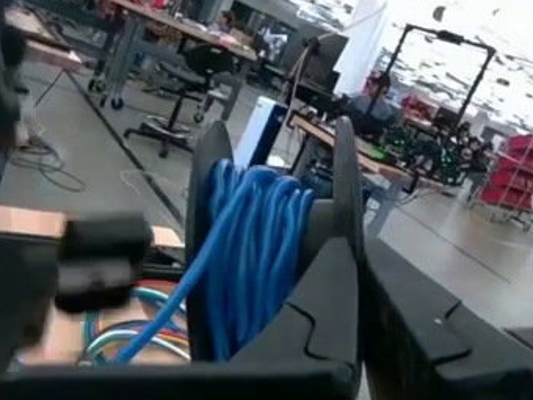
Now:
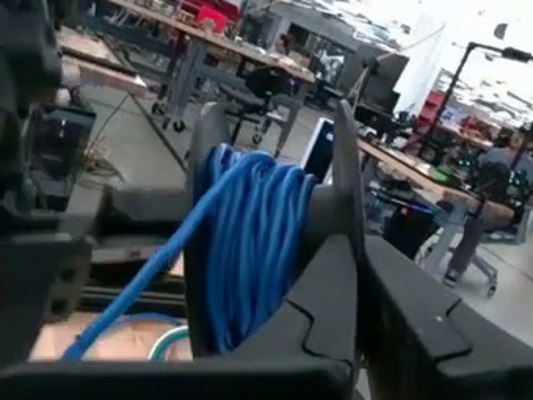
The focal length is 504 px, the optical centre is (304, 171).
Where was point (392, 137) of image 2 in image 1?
[332, 116]
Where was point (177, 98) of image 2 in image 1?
[116, 74]
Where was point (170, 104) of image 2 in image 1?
[107, 81]
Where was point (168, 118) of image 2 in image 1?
[106, 95]
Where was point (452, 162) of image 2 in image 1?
[389, 140]
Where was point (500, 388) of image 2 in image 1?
on the gripper
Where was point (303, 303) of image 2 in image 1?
on the gripper
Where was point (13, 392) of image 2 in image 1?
on the gripper
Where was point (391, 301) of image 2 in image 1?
on the gripper
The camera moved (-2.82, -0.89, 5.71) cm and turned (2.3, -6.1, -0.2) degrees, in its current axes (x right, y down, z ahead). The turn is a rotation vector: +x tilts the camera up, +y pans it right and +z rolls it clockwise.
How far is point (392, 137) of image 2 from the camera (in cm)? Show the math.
In image 1: (332, 116)
Lens distortion: small
Corrected for the turn = (332, 116) rotated by (-2.3, 6.1, 0.2) degrees = (386, 136)
Parallax in x = 386 - 392 = -6 px, too small to triangulate
Depth ≈ 367.7 cm
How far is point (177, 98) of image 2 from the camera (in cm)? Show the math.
In image 1: (116, 74)
Lens distortion: small
Corrected for the turn = (116, 74) rotated by (-2.3, 6.1, 0.2) degrees = (176, 97)
Parallax in x = 176 - 177 = -1 px, too small to triangulate
Depth ≈ 447.6 cm
